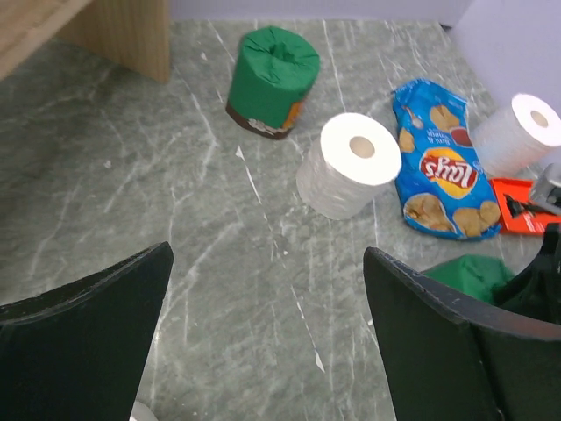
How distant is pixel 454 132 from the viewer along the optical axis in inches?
25.01

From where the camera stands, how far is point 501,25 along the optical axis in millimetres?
747

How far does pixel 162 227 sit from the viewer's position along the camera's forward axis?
42.7 centimetres

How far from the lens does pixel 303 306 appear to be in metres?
0.43

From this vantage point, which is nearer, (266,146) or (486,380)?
(486,380)

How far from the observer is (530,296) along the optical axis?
0.29 m

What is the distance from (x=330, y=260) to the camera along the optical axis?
469 mm

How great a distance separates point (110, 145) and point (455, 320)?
1.567 ft

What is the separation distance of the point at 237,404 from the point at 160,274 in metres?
0.29

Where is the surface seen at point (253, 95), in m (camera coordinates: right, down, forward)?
(-0.035, -0.159, 0.465)

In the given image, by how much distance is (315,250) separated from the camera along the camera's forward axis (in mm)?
470

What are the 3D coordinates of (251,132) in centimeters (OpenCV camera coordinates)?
(-4.3, -12.4, 52.7)

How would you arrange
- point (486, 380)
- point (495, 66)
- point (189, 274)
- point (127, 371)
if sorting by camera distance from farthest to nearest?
point (495, 66) → point (189, 274) → point (127, 371) → point (486, 380)

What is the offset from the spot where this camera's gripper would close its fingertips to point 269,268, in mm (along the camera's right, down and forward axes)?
(-7, 54, 291)

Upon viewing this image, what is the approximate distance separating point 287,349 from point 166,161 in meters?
0.29

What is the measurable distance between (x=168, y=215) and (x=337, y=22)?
55.2cm

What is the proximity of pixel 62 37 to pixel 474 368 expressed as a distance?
64.0cm

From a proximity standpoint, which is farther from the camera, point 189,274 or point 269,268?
point 269,268

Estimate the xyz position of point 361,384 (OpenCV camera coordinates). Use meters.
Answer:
(0.099, 0.206, 0.409)

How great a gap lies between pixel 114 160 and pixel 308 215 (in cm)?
27.2

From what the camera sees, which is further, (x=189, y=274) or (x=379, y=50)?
(x=379, y=50)

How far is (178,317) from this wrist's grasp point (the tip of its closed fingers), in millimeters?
281

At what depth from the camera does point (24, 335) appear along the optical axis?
0.07m

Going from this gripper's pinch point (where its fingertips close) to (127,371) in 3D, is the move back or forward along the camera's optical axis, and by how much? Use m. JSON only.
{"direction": "back", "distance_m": 0.040}

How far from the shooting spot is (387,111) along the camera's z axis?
632mm

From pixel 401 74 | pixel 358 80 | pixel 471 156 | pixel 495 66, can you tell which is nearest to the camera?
pixel 471 156

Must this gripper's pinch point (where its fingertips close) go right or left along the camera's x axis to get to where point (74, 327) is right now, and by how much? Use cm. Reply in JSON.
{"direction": "left", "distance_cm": 4.3}
